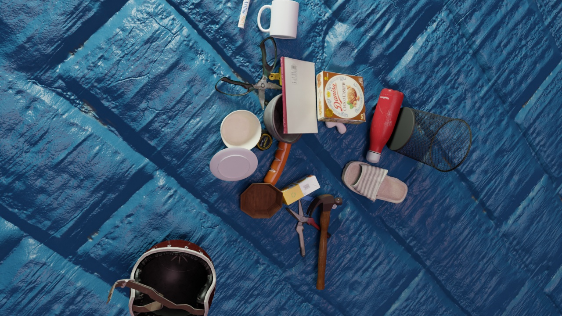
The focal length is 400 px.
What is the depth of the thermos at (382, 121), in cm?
129.4
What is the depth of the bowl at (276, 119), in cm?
114.5
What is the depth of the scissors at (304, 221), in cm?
129.8
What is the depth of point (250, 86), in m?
1.109
